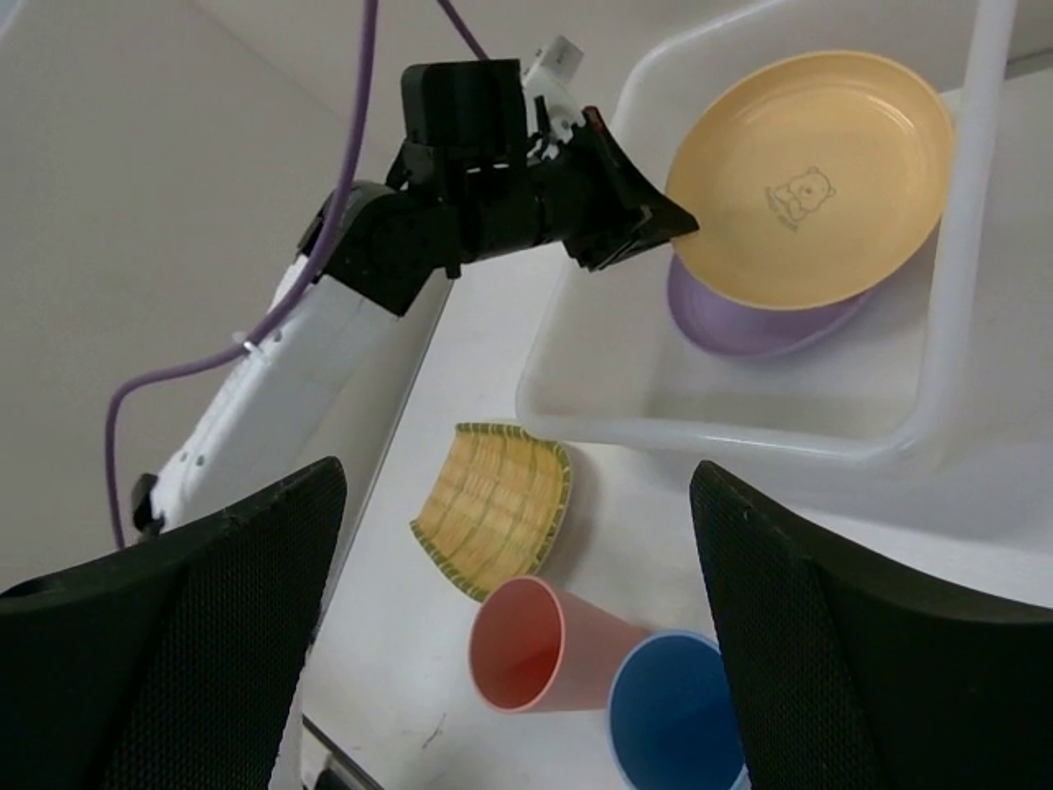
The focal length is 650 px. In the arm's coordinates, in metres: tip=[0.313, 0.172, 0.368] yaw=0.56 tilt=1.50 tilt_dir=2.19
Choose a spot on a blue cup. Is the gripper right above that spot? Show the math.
Blue cup: at (670, 715)
Going straight down, the gripper lands at: (946, 689)
Gap right in the image ~ -0.135 m
Gap up in the image ~ -0.009 m
Image right, in the arm's axes = (cos(yaw), sin(yaw)) = (cos(0.56), sin(0.56)) = (0.847, 0.531)
Image up, in the arm's axes = (-sin(yaw), cos(yaw)) = (-0.531, 0.847)
Move = gap right * image right + gap up * image up = -0.135 * (0.847, 0.531) + (-0.009) * (-0.531, 0.847) = (-0.110, -0.079) m
Goal = tip + move = (0.313, 0.172) + (-0.110, -0.079) = (0.203, 0.093) m
Length of the move = sqrt((-0.110)**2 + (-0.079)**2) = 0.135 m
Lined up (within 0.02 m)? 0.135 >= 0.02, so no
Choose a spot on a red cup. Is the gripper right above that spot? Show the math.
Red cup: at (532, 657)
Going straight down, the gripper lands at: (946, 689)
Gap right in the image ~ -0.247 m
Gap up in the image ~ 0.041 m
Image right, in the arm's axes = (cos(yaw), sin(yaw)) = (cos(0.56), sin(0.56)) = (0.847, 0.531)
Image up, in the arm's axes = (-sin(yaw), cos(yaw)) = (-0.531, 0.847)
Move = gap right * image right + gap up * image up = -0.247 * (0.847, 0.531) + 0.041 * (-0.531, 0.847) = (-0.231, -0.096) m
Goal = tip + move = (0.313, 0.172) + (-0.231, -0.096) = (0.082, 0.076) m
Length of the move = sqrt((-0.231)**2 + (-0.096)**2) = 0.250 m
Lined up (within 0.02 m)? 0.250 >= 0.02, so no
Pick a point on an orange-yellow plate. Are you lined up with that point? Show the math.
Orange-yellow plate: at (813, 171)
Going straight down, the gripper lands at: (946, 689)
Gap right in the image ~ 0.042 m, after correcting for the viewing angle (in raw pixels, the point is left of the landing spot)
Gap up in the image ~ 0.346 m
Image right, in the arm's axes = (cos(yaw), sin(yaw)) = (cos(0.56), sin(0.56)) = (0.847, 0.531)
Image up, in the arm's axes = (-sin(yaw), cos(yaw)) = (-0.531, 0.847)
Move = gap right * image right + gap up * image up = 0.042 * (0.847, 0.531) + 0.346 * (-0.531, 0.847) = (-0.148, 0.315) m
Goal = tip + move = (0.313, 0.172) + (-0.148, 0.315) = (0.165, 0.487) m
Length of the move = sqrt((-0.148)**2 + 0.315**2) = 0.348 m
Lined up (within 0.02 m)? 0.348 >= 0.02, so no
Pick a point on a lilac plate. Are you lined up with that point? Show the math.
Lilac plate: at (726, 328)
Going straight down, the gripper lands at: (946, 689)
Gap right in the image ~ -0.075 m
Gap up in the image ~ 0.296 m
Image right, in the arm's axes = (cos(yaw), sin(yaw)) = (cos(0.56), sin(0.56)) = (0.847, 0.531)
Image up, in the arm's axes = (-sin(yaw), cos(yaw)) = (-0.531, 0.847)
Move = gap right * image right + gap up * image up = -0.075 * (0.847, 0.531) + 0.296 * (-0.531, 0.847) = (-0.221, 0.211) m
Goal = tip + move = (0.313, 0.172) + (-0.221, 0.211) = (0.092, 0.383) m
Length of the move = sqrt((-0.221)**2 + 0.211**2) = 0.306 m
Lined up (within 0.02 m)? 0.306 >= 0.02, so no
